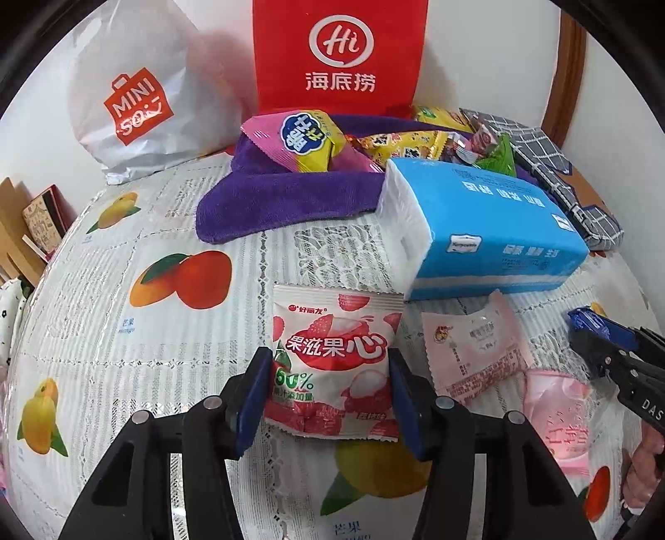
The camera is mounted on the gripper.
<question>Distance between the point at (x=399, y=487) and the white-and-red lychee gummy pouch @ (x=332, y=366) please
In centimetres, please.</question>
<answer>roughly 6.4cm</answer>
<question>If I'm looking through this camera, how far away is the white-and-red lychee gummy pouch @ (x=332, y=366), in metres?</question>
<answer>The depth is 0.102m.</answer>
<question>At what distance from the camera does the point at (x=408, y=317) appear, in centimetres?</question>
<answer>About 14.3cm from the camera.</answer>
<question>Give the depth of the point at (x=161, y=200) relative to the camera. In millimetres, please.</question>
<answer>Around 222mm.</answer>
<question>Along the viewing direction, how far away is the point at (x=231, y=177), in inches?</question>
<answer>Its depth is about 6.8in.</answer>
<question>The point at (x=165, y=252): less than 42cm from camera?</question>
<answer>yes</answer>
